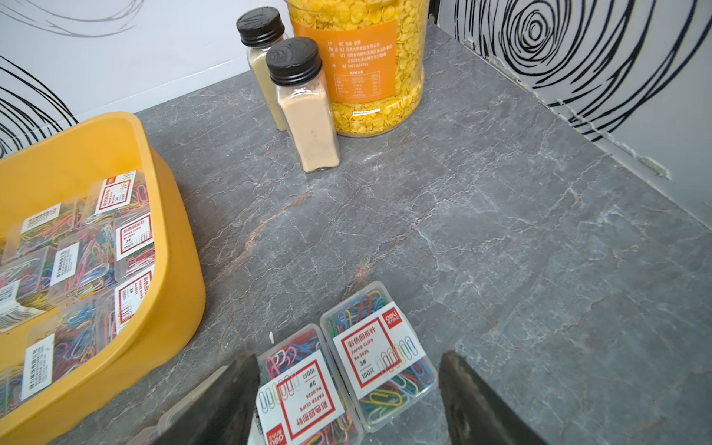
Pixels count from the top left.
Project the fingertip-to-jar at (295, 63) vector onto the approach axis: how long is it, in inches?
5.9 inches
How far does the yellow box at (102, 149) sit to either side of the jaws, in inches?
left by 10.3 inches
Tell me the sideways offset of the jar at (295, 63) relative to the end effector. Answer in inches.
left by 1.6 inches
From this vantage point, how far off is the yellow box at (102, 149), in inches?
10.3 inches
Camera frame question: should the TCP go up or down to point at the jar at (295, 63)?
up
